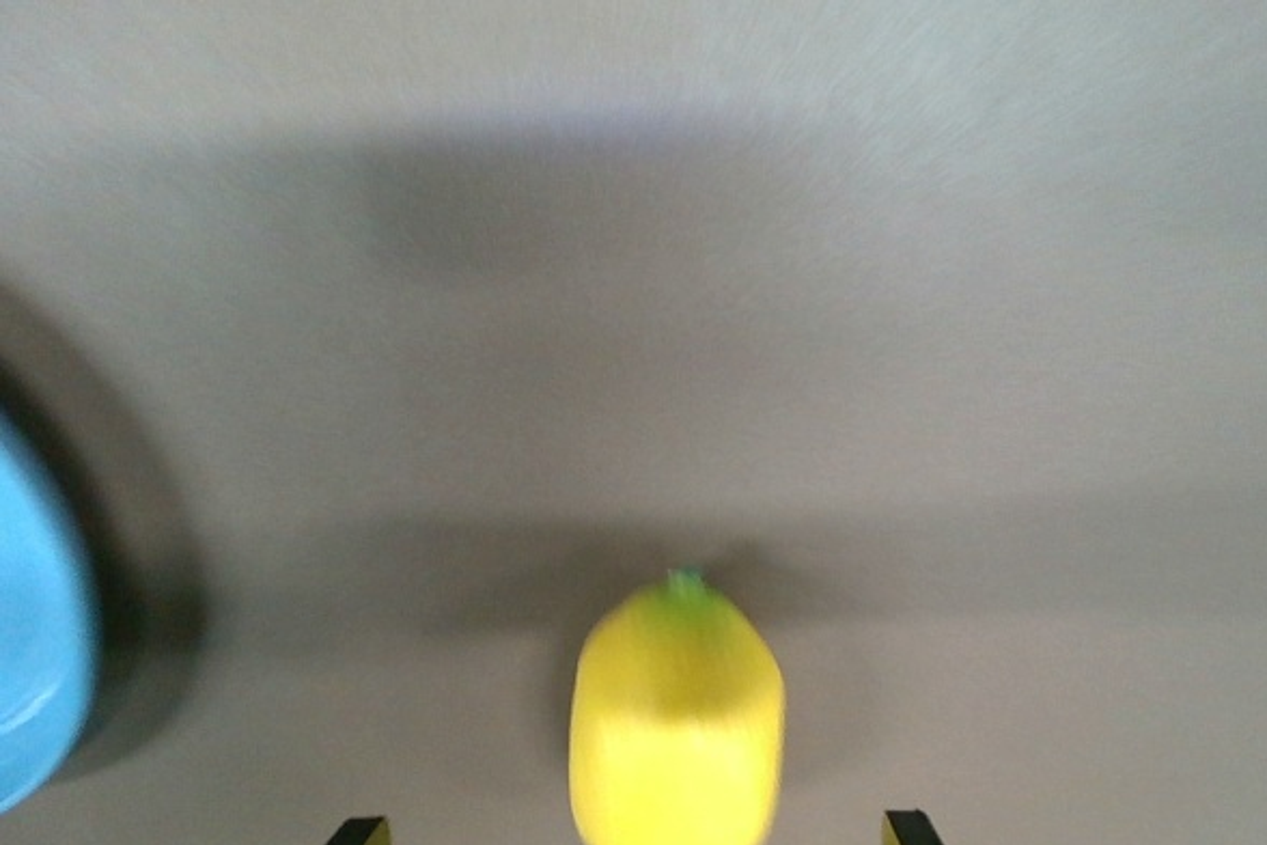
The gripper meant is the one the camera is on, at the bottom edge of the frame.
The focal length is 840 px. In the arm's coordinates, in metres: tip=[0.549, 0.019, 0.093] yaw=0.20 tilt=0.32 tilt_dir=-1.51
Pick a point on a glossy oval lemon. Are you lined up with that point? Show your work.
Glossy oval lemon: pixel (677, 716)
Going straight down, the gripper lands at: (663, 638)
Error right in the image ≈ 0.005 m
Error up in the image ≈ -0.011 m
Image right, in the arm's axes = (cos(yaw), sin(yaw)) = (cos(0.20), sin(0.20)) = (0.980, 0.199)
Image up, in the arm's axes = (-sin(yaw), cos(yaw)) = (-0.199, 0.980)
Move = error right * image right + error up * image up = 0.005 * (0.980, 0.199) + (-0.011) * (-0.199, 0.980) = (0.007, -0.010) m
New position = tip + move = (0.549, 0.019) + (0.007, -0.010) = (0.556, 0.009) m
Length of the move = sqrt(0.007^2 + (-0.010)^2) = 0.012 m
Lined up (within 0.02 m)? 0.012 < 0.02, so yes
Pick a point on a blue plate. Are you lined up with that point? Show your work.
Blue plate: pixel (50, 641)
Going straight down, the gripper lands at: (663, 638)
Error right in the image ≈ -0.200 m
Error up in the image ≈ -0.022 m
Image right, in the arm's axes = (cos(yaw), sin(yaw)) = (cos(0.20), sin(0.20)) = (0.980, 0.199)
Image up, in the arm's axes = (-sin(yaw), cos(yaw)) = (-0.199, 0.980)
Move = error right * image right + error up * image up = -0.200 * (0.980, 0.199) + (-0.022) * (-0.199, 0.980) = (-0.192, -0.061) m
New position = tip + move = (0.549, 0.019) + (-0.192, -0.061) = (0.357, -0.042) m
Length of the move = sqrt((-0.192)^2 + (-0.061)^2) = 0.201 m
Lined up (within 0.02 m)? 0.201 >= 0.02, so no
